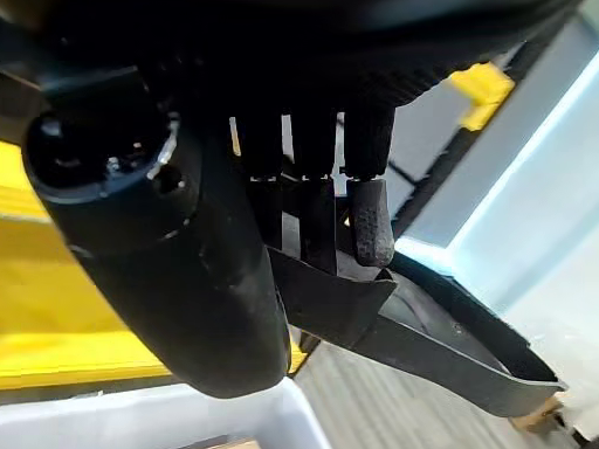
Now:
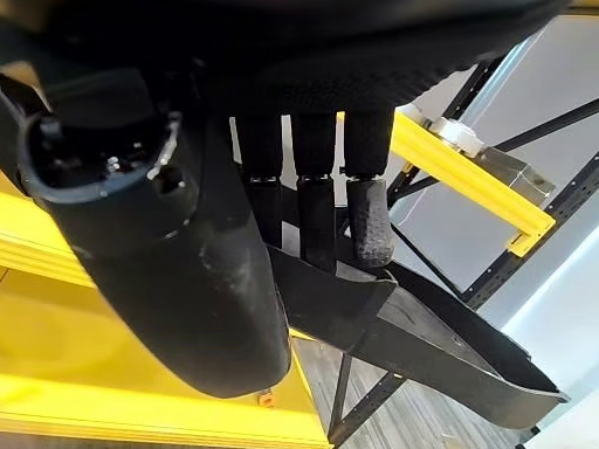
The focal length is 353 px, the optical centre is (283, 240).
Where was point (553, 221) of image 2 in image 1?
[512, 84]
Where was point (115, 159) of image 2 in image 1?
on the gripper
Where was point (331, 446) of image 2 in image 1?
[304, 354]
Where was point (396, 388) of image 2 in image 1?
hidden
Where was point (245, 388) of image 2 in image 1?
on the gripper
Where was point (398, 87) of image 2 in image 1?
on the gripper
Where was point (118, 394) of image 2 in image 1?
[56, 330]
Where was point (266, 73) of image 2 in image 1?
on the gripper
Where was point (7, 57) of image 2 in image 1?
on the gripper
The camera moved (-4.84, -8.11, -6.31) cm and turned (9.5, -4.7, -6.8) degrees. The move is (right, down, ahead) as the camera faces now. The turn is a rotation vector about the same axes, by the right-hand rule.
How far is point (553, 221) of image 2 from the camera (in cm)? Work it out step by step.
In image 1: (512, 84)
Lens distortion: small
Corrected for the turn = (512, 84) rotated by (-9.5, 4.7, 6.8) degrees = (556, 172)
Disparity in y = 172 − 221 = -49 px
Pixels from centre = 172 − 240 = -68 px
Depth = (focal length × move down − pixels from centre × move ahead) / disparity = (353 × (-8.11) − (-68) × (-6.31)) / (-49) = (-2862.83 − 429.08) / (-49) = -3291.91 / (-49) = 67.2 cm
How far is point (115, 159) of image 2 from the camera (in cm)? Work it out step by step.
In image 1: it moves with the camera, so can't triangulate
Estimated depth ≈ 5.4 cm
